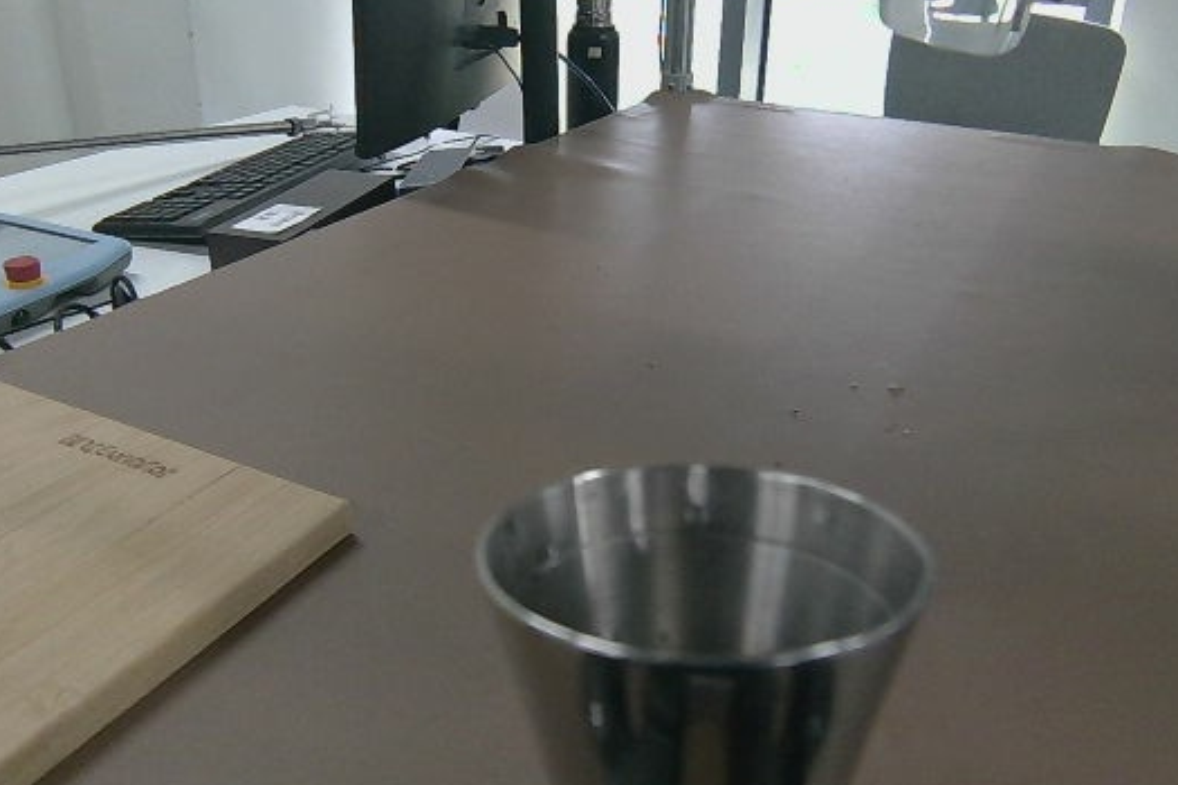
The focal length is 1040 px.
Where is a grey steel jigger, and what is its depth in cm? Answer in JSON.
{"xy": [710, 626], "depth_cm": 12.9}
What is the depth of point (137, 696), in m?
0.37
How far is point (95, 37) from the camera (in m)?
2.33
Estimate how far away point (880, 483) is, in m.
0.52
